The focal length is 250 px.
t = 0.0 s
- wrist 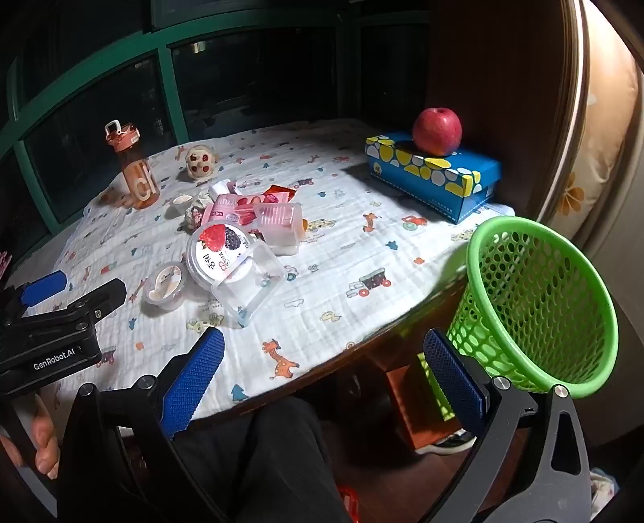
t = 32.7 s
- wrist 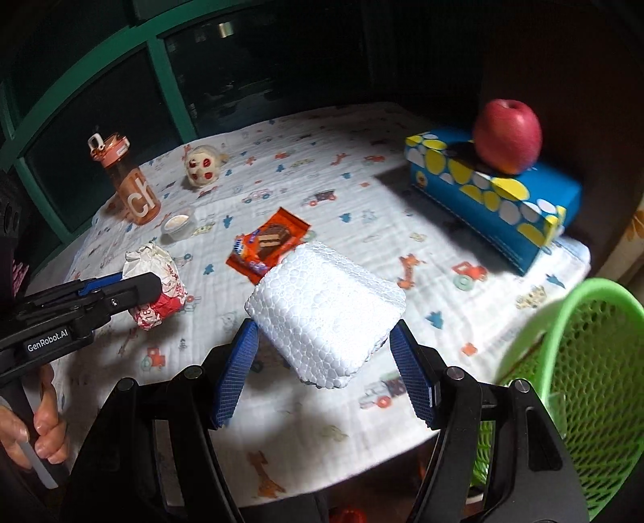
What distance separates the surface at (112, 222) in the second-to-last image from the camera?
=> about 0.459 m
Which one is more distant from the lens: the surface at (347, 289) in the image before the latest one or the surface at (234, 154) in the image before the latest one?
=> the surface at (234, 154) in the image before the latest one
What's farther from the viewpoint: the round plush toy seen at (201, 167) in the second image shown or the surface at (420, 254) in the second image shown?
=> the round plush toy seen at (201, 167) in the second image shown
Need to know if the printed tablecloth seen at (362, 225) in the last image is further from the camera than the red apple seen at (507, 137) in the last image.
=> yes
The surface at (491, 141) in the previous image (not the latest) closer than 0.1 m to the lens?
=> no
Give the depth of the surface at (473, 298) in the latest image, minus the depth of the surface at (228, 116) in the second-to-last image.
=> -0.464 m
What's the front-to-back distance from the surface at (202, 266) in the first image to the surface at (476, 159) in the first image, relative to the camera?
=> about 0.088 m
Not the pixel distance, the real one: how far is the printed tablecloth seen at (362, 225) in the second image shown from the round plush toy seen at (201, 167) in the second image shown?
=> about 0.355 m
